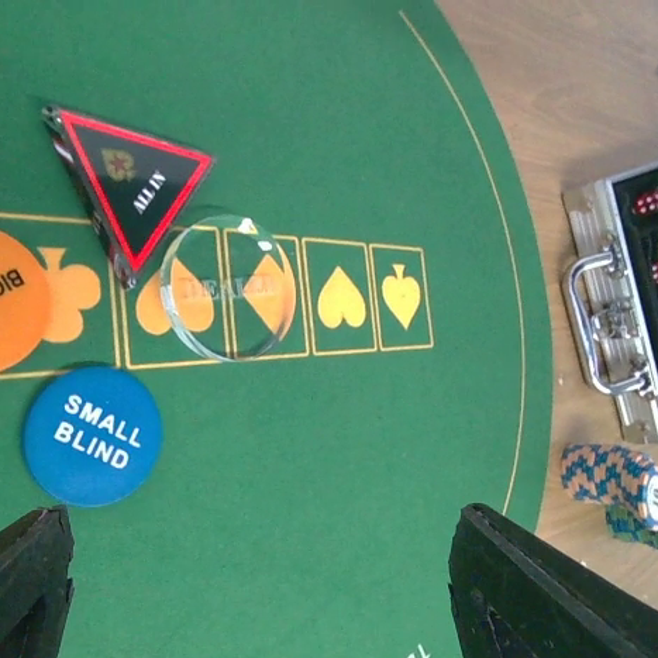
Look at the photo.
To hide the blue disc, which half of the photo should you cover, the left or right?
(A) right
(B) left
(B) left
If the blue disc were pushed a little toward the right edge of the frame, would it get farther from the centre?
(A) no
(B) yes
(A) no
